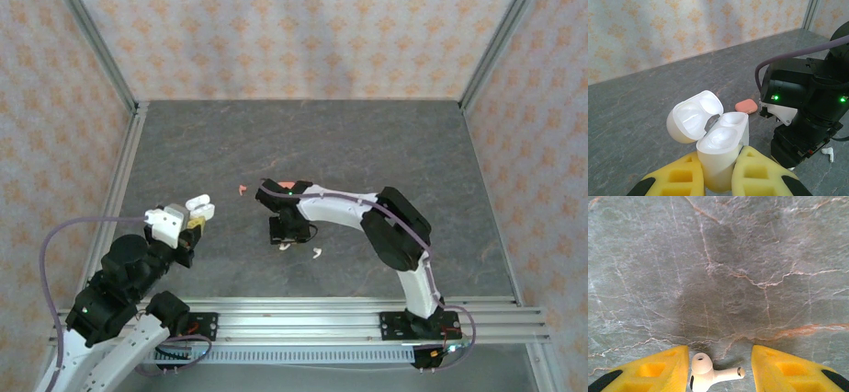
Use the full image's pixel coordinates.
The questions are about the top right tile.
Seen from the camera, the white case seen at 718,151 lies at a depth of 2.9 in.
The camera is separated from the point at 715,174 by 2.9 in.
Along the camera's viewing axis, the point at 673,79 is 23.4 in out.
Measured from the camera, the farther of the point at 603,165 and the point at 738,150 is the point at 603,165.
